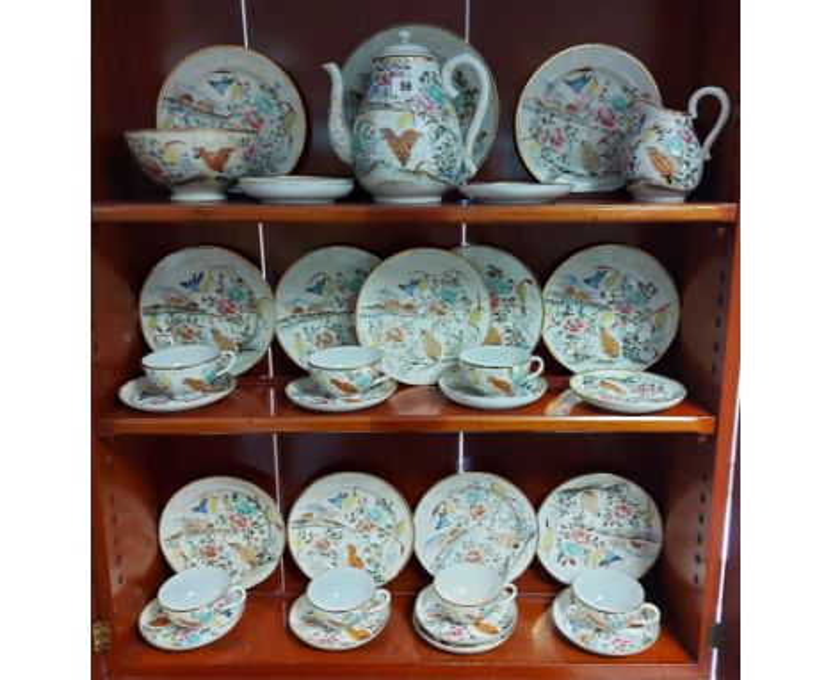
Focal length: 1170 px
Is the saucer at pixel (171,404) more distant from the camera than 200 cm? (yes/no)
no
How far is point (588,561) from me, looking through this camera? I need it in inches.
63.5 in
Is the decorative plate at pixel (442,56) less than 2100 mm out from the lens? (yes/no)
yes
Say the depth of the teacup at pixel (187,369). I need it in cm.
142.0 cm
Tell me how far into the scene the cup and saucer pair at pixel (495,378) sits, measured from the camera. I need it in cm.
141.4 cm
